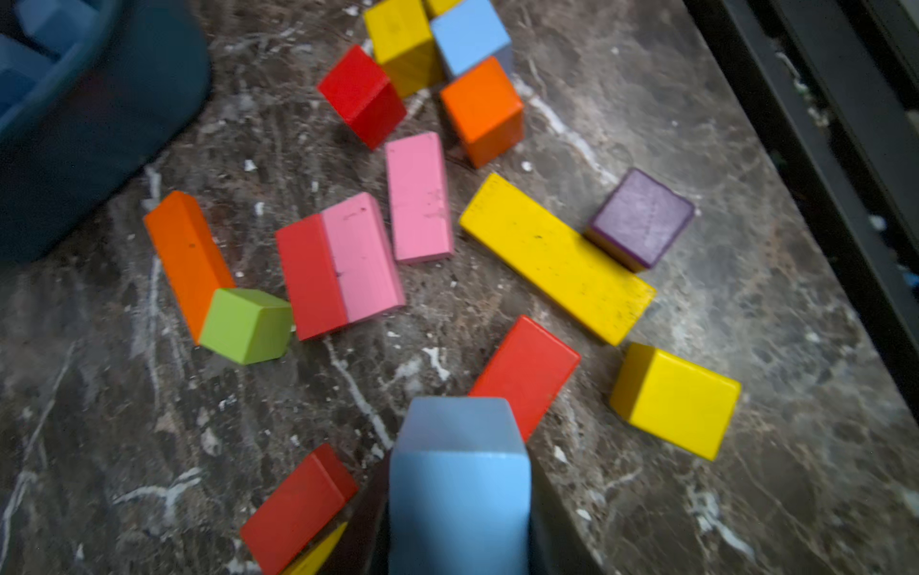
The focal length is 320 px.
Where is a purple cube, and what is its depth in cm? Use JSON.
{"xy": [643, 216], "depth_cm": 12.9}
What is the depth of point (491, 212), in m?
0.156
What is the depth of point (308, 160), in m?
0.199
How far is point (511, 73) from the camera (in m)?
0.166
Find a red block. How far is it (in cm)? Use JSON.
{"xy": [531, 366], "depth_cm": 13.3}
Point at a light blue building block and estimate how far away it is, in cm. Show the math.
Location: (461, 484)
Edge pixels: (389, 486), (531, 486)
Size in pixels = 531 - 389 = 142 px
Real size ≈ 3.0 cm
Distance = focal length × real size / size in pixels = 320 × 3.0 / 142 = 6.8 cm
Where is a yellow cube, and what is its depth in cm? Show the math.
Location: (671, 398)
Edge pixels: (658, 436), (689, 362)
Size in pixels = √((689 - 658)² + (436 - 362)²) = 80 px
Real size ≈ 2.9 cm
Distance = focal length × real size / size in pixels = 320 × 2.9 / 80 = 11.6 cm
